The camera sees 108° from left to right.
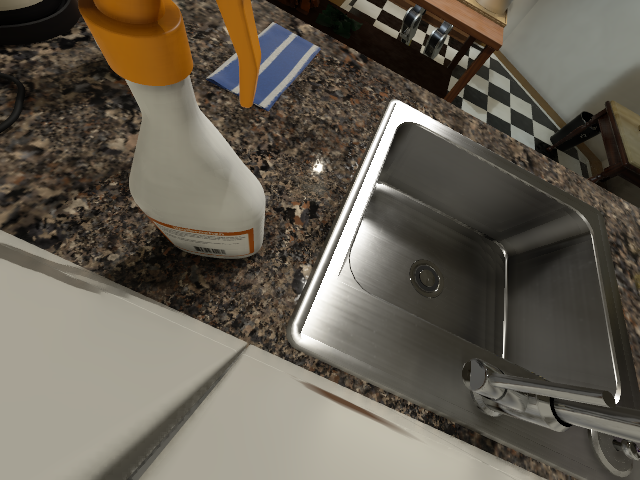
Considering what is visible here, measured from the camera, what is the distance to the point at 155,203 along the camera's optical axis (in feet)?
0.566

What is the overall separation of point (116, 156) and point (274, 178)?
199 millimetres

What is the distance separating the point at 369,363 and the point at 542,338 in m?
0.440

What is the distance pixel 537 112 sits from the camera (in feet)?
8.440

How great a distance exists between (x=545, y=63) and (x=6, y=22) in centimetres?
414.7

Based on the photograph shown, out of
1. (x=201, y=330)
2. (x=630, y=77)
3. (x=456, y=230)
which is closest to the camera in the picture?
(x=201, y=330)

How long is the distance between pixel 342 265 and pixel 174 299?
201mm

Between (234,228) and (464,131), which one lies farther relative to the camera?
(464,131)

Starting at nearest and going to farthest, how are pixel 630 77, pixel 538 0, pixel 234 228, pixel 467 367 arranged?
pixel 234 228
pixel 467 367
pixel 630 77
pixel 538 0

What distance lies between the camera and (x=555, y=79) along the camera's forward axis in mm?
2606

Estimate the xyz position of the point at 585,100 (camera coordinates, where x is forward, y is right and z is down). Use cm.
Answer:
(246.7, 282.2, -148.3)

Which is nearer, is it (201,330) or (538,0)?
(201,330)

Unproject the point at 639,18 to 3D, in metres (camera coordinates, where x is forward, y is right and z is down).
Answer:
(2.050, 2.823, -1.957)

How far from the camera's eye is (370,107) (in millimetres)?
457

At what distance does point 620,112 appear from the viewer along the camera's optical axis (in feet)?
5.962

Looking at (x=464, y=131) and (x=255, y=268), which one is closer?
(x=255, y=268)

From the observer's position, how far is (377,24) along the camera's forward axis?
2429mm

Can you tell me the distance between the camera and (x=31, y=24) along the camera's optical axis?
0.313m

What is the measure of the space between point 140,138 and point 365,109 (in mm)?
419

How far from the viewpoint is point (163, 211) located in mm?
179

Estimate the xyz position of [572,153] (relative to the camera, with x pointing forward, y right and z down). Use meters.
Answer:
(2.424, 2.637, -0.903)

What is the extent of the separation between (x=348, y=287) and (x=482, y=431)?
230 millimetres

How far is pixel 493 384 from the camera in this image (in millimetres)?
231
